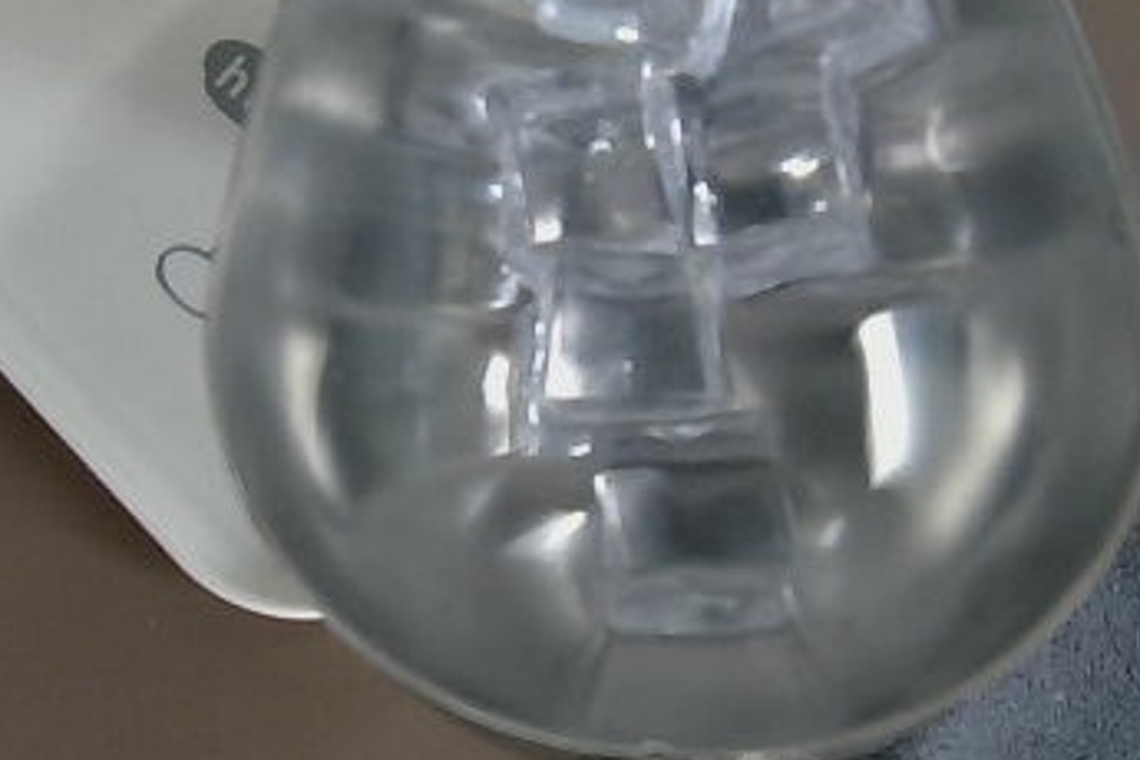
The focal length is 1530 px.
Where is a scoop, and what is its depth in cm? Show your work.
Position in the image: (831, 484)
Edge pixels: (252, 515), (1135, 515)
Apparent size = 1135 - 252 = 883 px
Actual size ≈ 9.0 cm
Depth = focal length * actual size / apparent size = 1530 * 9.0 / 883 = 15.6 cm
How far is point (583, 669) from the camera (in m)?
0.138
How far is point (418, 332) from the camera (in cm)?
15.2
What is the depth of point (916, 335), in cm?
15.4
